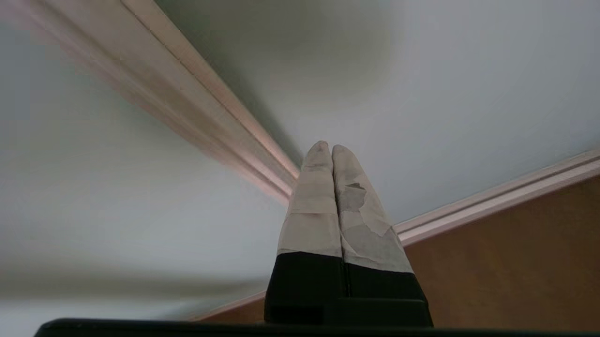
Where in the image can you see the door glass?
(468, 93)

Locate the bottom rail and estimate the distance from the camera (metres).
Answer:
(492, 201), 0.792 metres

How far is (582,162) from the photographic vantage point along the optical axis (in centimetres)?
68.7

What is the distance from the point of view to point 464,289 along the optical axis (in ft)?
2.807

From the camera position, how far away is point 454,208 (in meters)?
0.806

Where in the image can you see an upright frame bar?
[210, 117]
